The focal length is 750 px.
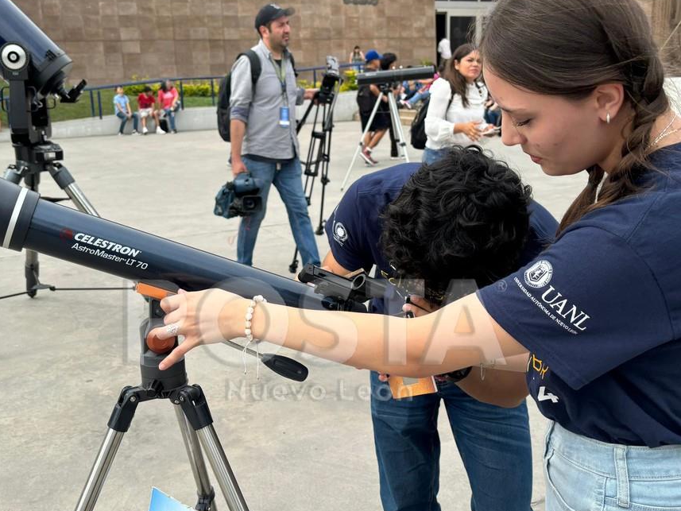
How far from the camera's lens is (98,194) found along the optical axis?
880 centimetres

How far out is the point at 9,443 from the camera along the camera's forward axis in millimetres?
3189

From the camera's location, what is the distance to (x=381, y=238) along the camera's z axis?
1.55 m

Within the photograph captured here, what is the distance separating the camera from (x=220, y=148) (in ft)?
43.4

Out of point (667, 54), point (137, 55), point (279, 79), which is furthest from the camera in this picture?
point (137, 55)

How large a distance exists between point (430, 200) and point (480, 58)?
0.31 m

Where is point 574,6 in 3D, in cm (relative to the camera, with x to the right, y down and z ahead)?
(32, -34, 102)

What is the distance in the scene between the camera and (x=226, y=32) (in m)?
24.7

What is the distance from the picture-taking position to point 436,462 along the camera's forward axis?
6.24 ft

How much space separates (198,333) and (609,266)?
25.1 inches

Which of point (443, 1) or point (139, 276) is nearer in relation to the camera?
point (139, 276)

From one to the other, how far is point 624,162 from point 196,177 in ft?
30.2

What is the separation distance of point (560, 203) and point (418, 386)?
6399 mm

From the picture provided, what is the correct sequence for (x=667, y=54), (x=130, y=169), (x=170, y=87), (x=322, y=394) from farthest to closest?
(x=170, y=87)
(x=130, y=169)
(x=322, y=394)
(x=667, y=54)

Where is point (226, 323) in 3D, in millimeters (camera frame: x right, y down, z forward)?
(-181, 108, 1174)

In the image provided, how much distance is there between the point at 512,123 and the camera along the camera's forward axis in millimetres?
1126

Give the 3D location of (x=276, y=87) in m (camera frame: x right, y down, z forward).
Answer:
(-0.43, -1.12, 4.96)

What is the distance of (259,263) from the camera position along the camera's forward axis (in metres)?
5.72

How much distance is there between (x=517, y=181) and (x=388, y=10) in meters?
26.6

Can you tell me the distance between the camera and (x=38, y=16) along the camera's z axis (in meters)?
22.4

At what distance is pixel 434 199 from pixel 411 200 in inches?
2.0

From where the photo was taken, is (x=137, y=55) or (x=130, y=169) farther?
(x=137, y=55)

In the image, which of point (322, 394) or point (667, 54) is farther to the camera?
point (322, 394)
